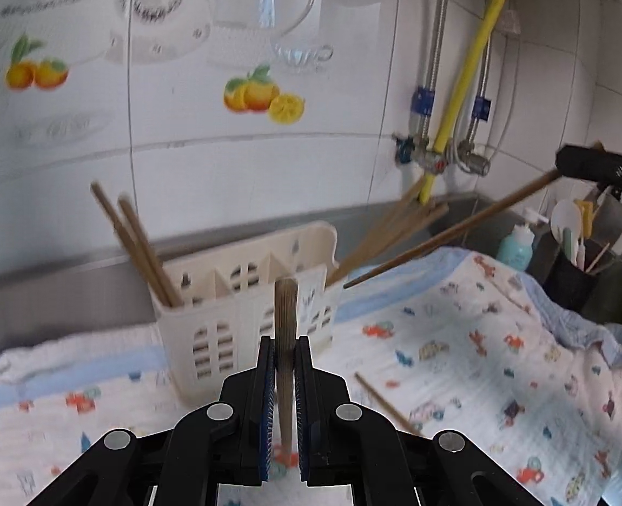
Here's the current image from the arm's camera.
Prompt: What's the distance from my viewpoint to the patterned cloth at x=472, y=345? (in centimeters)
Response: About 42.5 cm.

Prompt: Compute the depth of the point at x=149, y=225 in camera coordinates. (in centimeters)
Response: About 34.2 cm.

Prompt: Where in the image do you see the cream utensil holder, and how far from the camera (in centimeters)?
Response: x=250, y=313, 26.9 cm

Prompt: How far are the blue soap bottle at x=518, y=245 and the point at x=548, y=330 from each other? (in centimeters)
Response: About 16.5 cm.

